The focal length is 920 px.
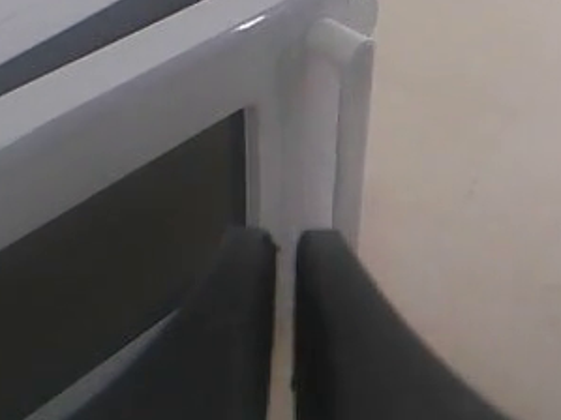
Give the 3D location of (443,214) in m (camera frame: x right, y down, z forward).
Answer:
(0.119, 0.003, 0.678)

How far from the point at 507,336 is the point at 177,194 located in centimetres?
25.4

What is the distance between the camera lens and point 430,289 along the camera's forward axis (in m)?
0.630

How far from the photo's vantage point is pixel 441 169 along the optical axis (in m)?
0.711

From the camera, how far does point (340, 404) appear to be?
2.97 inches

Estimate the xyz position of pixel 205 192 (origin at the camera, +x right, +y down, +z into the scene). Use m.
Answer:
(-0.039, -0.009, 0.480)

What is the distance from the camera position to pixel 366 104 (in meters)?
0.455

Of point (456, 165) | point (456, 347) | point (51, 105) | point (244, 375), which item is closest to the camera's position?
point (244, 375)

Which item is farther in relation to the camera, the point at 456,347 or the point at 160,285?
the point at 456,347

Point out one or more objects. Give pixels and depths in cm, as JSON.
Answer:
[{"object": "handle", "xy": [351, 120], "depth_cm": 45.5}]

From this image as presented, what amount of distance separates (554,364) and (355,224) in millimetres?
168

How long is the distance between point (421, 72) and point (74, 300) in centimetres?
44.1

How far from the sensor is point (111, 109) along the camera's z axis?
15.11 inches

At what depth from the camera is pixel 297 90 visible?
1.494 ft

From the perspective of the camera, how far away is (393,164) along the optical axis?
718 millimetres

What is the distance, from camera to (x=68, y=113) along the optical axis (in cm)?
37.1

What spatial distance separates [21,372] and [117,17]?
0.174 meters

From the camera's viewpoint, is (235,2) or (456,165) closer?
(235,2)
